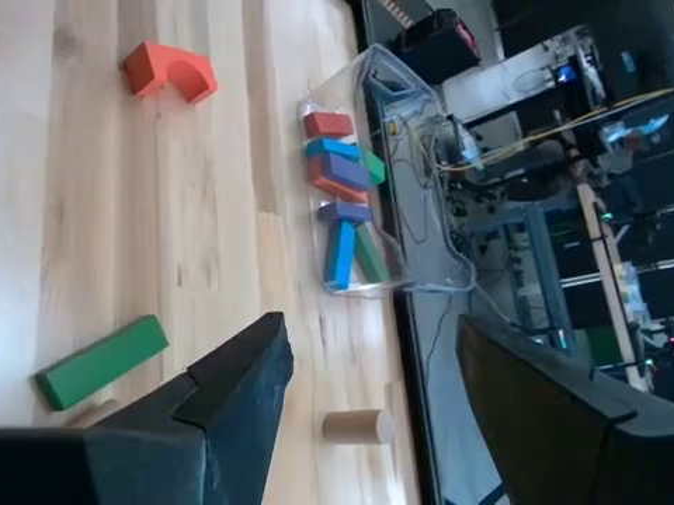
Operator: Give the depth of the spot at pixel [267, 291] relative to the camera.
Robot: 1.3 ft
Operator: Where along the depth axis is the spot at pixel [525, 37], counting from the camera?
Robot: 13.2 ft
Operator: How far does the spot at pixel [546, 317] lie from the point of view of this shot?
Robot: 9.4 ft
